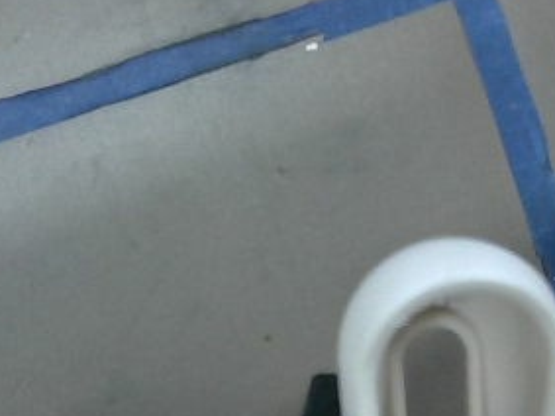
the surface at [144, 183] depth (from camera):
9 in.
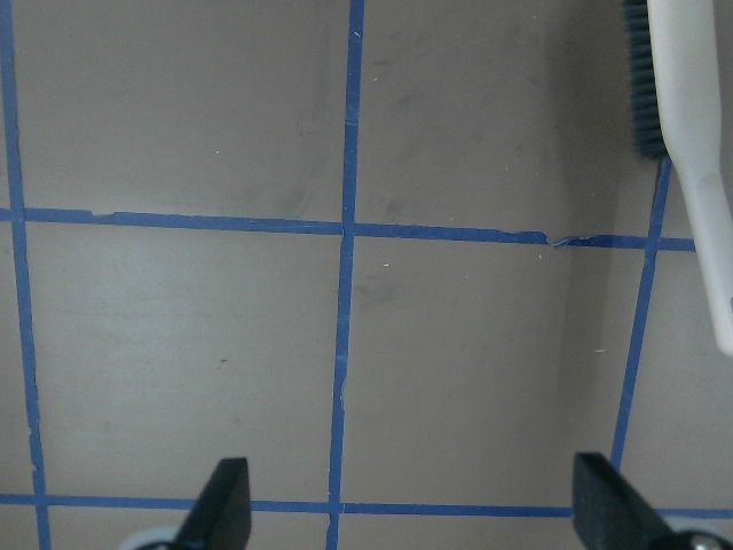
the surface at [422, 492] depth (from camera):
18 in.
